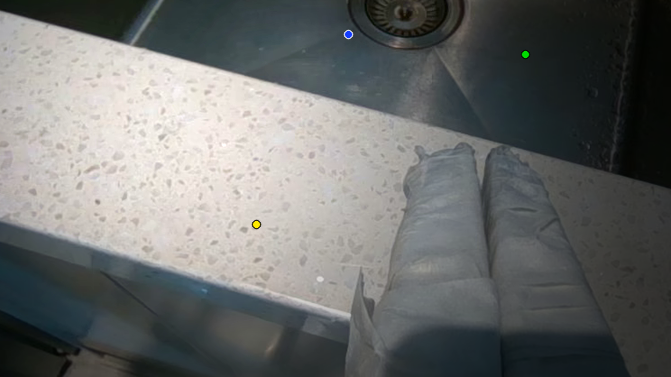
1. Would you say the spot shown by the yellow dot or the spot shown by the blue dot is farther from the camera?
The spot shown by the blue dot
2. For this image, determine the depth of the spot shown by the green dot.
22.4 in
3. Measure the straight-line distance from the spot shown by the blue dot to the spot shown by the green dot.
7.2 in
